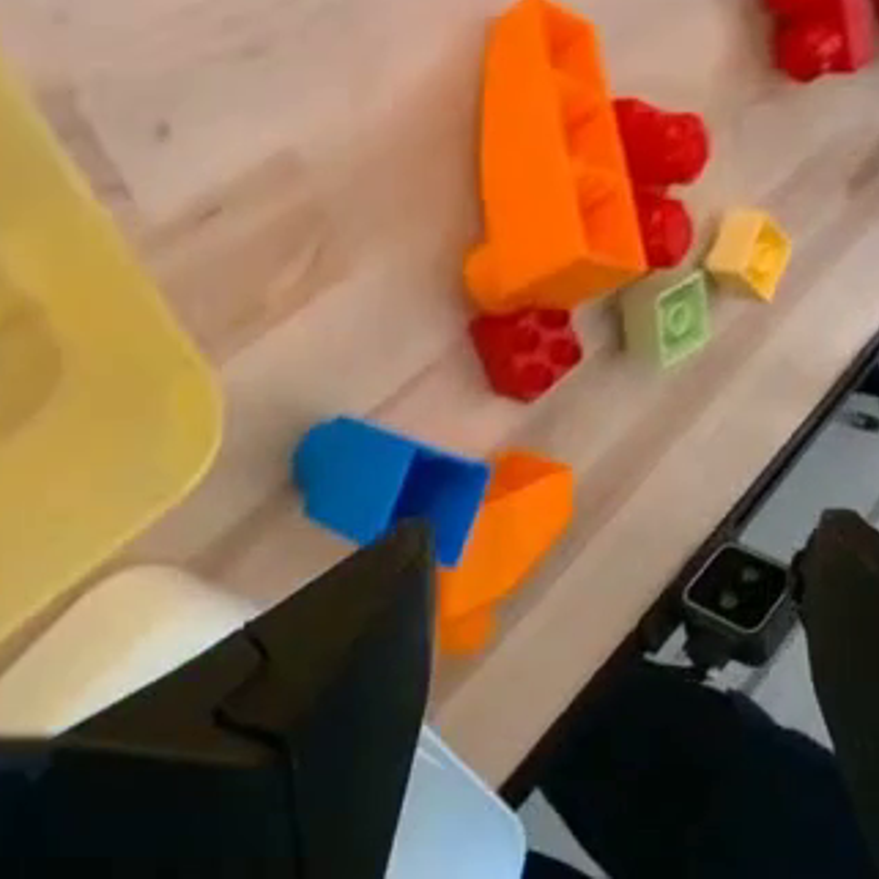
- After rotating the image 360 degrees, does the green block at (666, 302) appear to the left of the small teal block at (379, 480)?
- No
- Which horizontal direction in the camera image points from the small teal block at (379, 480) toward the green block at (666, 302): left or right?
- Right
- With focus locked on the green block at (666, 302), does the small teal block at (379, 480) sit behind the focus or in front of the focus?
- In front of the focus
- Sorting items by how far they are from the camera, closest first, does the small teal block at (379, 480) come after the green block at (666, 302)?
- No
